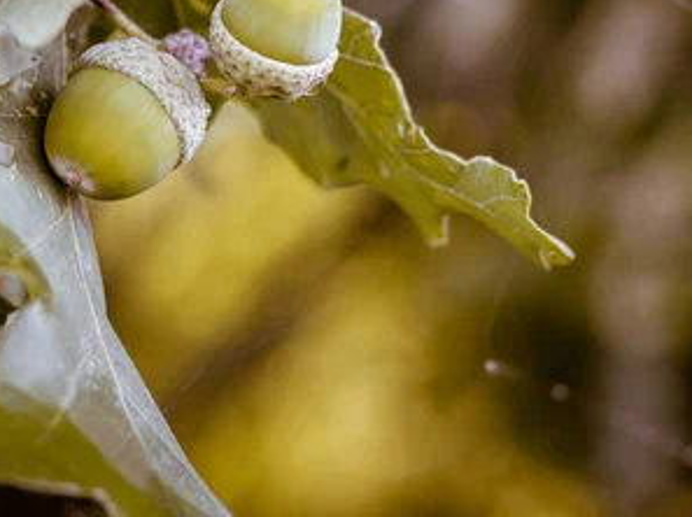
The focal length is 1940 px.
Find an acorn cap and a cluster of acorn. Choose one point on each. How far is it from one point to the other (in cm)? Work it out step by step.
Acorn cap: at (159, 85), depth ≈ 25.1 cm
Cluster of acorn: at (250, 22), depth ≈ 25.1 cm
Offset in the image plane ≈ 1.4 cm
Depth offset = 25.1 - 25.1 = 0.0 cm
Distance = √(offset in the image plane² + depth offset²) = √(1.4² + 0.0²) = 1.4 cm
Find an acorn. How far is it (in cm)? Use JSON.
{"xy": [124, 119], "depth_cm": 24.5}
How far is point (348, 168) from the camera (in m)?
0.298
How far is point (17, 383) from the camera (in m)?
0.224
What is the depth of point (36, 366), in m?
0.227
